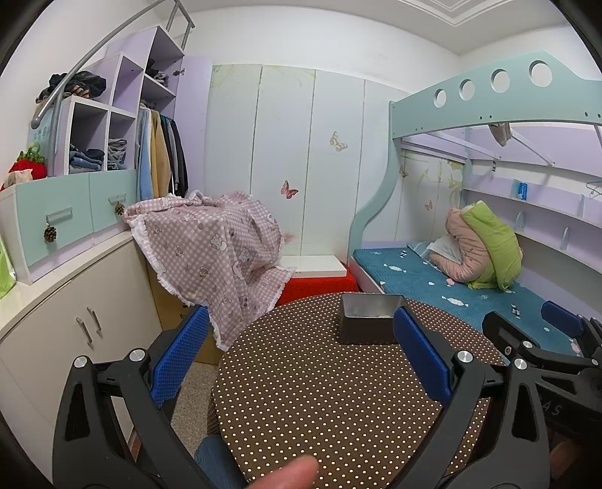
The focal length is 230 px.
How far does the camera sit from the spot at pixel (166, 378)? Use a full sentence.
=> Measured from the camera, the spot at pixel (166, 378) is 6.5 centimetres away.
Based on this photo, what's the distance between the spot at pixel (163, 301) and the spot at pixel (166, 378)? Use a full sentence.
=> A string stretched from the spot at pixel (163, 301) to the spot at pixel (166, 378) would measure 115.2 centimetres.
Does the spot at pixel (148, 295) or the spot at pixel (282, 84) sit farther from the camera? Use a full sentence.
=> Ranking the spot at pixel (148, 295) and the spot at pixel (282, 84) by depth, the farther comes out as the spot at pixel (282, 84).
